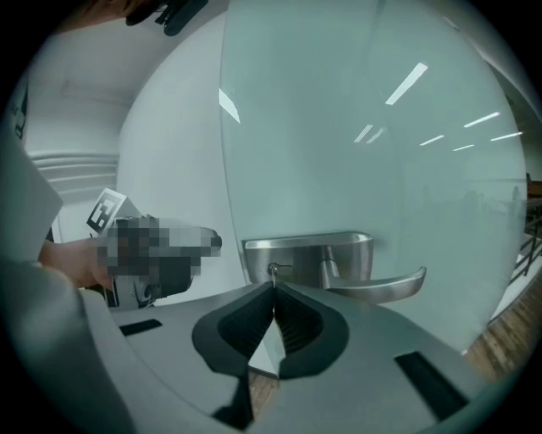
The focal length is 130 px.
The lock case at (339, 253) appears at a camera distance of six inches.
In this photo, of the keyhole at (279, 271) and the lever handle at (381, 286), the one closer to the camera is the lever handle.
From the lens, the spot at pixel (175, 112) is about eight inches away.
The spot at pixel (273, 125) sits six inches from the camera.
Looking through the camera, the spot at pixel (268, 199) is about seven inches away.
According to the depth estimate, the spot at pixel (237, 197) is seven inches from the camera.
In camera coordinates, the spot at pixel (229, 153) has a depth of seven inches.
